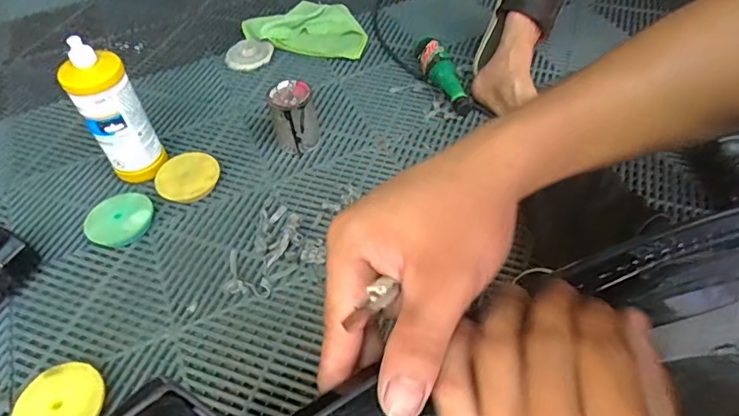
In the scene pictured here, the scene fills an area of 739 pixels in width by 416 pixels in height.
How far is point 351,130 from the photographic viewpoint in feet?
3.01

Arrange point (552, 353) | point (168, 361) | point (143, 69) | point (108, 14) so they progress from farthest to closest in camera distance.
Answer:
point (108, 14)
point (143, 69)
point (168, 361)
point (552, 353)

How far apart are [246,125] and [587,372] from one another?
833mm

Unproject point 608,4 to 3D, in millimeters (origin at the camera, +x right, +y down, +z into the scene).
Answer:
(500, -425, 1072)

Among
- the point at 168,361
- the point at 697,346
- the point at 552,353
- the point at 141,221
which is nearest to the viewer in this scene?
the point at 552,353

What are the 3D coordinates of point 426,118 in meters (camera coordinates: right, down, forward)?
(0.101, -0.159, 0.919)

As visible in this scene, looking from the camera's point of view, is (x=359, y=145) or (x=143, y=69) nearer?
(x=359, y=145)

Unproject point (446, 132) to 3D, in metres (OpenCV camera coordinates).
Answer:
(0.133, -0.130, 0.897)

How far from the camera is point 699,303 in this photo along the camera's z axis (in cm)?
39.1

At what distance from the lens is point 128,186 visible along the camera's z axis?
2.787ft

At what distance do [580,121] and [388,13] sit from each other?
0.95 metres

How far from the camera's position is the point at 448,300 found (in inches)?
8.71

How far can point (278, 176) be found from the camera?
863 millimetres

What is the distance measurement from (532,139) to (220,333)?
555 millimetres

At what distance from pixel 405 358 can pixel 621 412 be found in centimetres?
8.4

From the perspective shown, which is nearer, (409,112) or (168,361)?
(168,361)

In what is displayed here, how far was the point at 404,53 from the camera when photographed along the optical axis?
1.03 meters

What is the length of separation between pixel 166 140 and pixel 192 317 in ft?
1.19

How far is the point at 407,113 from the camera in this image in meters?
0.93

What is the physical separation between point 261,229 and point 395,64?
44.5 centimetres

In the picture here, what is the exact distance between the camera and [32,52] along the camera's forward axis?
3.700ft

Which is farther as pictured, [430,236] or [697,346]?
[697,346]

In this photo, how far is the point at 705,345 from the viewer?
0.47 m
